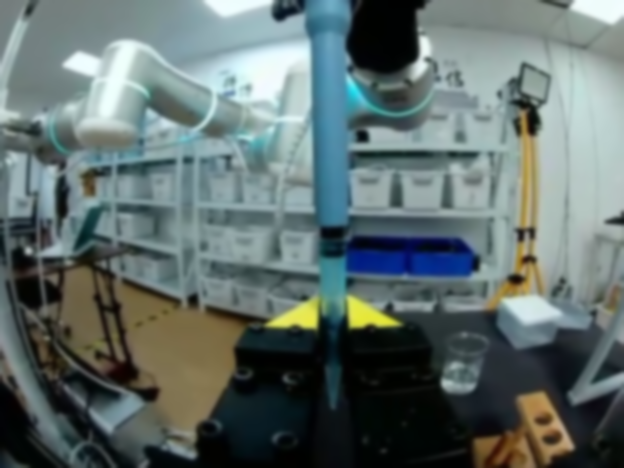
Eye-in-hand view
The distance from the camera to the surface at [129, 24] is 6 feet.
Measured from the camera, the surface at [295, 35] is 8 feet away.
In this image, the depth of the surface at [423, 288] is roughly 7 feet.
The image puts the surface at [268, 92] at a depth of 8 feet.
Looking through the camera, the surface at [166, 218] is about 10 feet away.
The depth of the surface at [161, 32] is 7 feet.
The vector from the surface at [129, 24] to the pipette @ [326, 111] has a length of 10 feet.
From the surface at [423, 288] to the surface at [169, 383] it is 6 feet.
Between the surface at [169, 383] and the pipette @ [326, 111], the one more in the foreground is the pipette @ [326, 111].
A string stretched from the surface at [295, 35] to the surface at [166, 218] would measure 8 feet.
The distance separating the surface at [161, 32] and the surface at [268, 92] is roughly 5 feet.
